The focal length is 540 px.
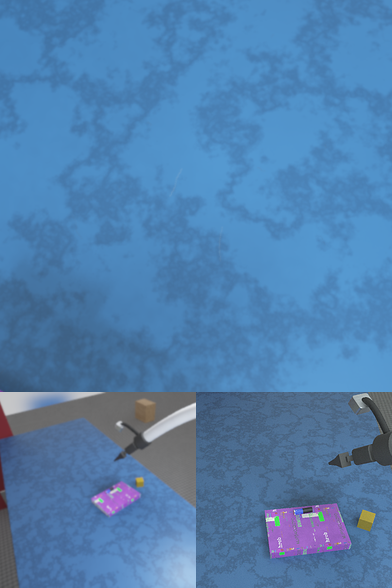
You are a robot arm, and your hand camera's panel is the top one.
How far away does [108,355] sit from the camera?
0.935 ft

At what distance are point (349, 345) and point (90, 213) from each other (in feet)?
0.522

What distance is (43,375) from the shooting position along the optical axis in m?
0.282

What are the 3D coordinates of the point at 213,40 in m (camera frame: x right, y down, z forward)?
(0.011, -0.105, 0.366)

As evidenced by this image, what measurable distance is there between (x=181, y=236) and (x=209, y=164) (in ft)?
0.161

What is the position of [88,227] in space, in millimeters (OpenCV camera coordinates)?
(-63, 19, 314)

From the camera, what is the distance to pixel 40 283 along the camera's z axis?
30.1 centimetres

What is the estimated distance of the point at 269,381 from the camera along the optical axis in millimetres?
279

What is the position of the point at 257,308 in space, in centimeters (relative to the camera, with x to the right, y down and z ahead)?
(3.3, 6.0, 29.4)

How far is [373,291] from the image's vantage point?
0.971ft

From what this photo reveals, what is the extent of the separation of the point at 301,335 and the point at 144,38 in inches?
8.53

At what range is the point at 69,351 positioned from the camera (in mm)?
286

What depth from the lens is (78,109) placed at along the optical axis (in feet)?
1.139

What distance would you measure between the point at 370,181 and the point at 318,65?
0.085m

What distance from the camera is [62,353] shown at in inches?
11.26

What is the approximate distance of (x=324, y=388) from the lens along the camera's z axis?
0.909 ft
